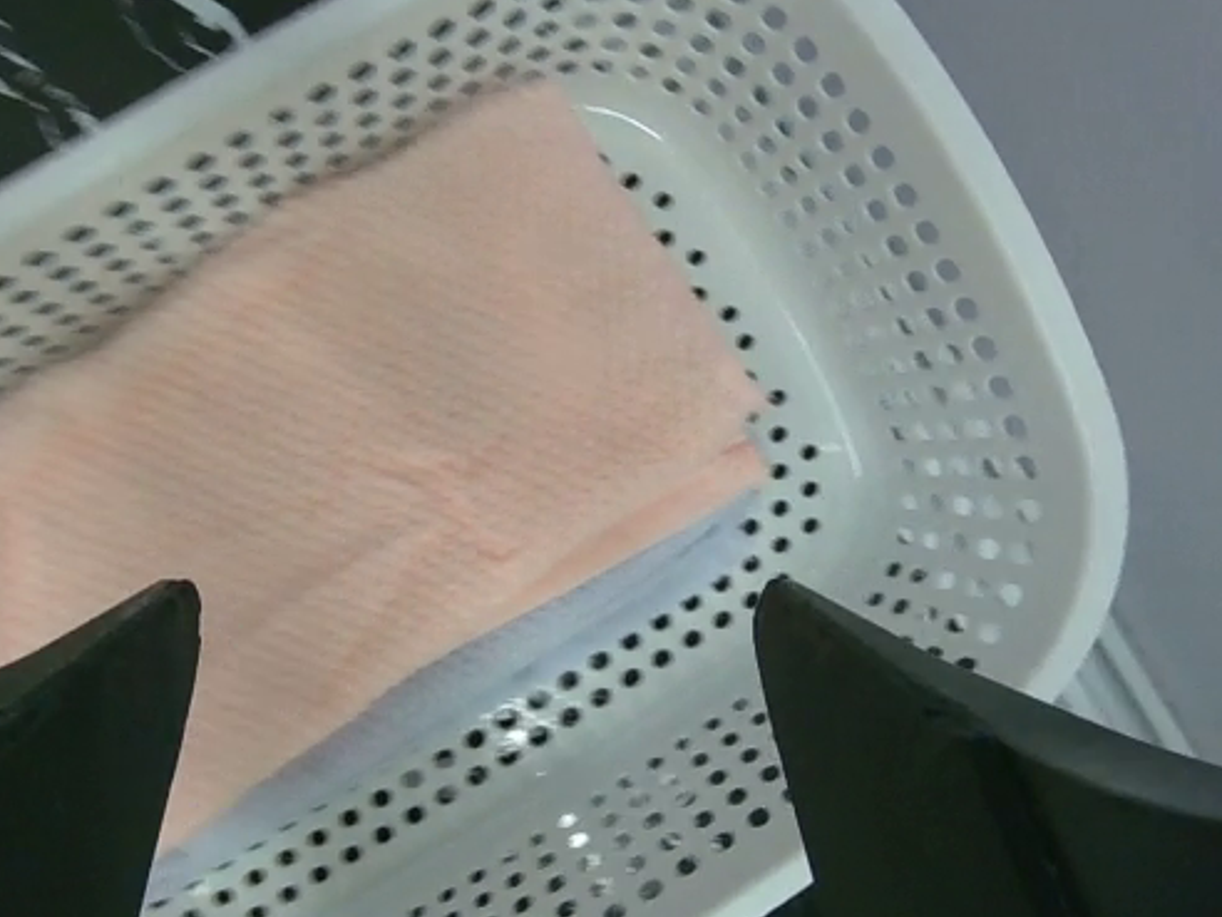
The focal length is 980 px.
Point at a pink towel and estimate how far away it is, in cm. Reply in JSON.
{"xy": [445, 388], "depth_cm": 28.0}
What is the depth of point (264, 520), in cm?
27.8
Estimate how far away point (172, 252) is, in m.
0.271
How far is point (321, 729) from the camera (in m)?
0.278
